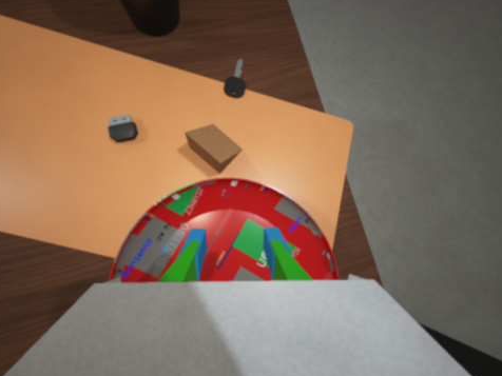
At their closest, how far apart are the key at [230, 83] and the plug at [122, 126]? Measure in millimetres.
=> 116 mm
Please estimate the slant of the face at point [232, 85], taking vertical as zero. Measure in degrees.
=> 89°
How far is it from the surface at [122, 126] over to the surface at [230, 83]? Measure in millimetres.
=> 140 mm
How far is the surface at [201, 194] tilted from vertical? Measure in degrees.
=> 56°
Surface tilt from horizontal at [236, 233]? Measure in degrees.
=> 0°
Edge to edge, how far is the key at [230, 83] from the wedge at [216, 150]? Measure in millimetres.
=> 43 mm
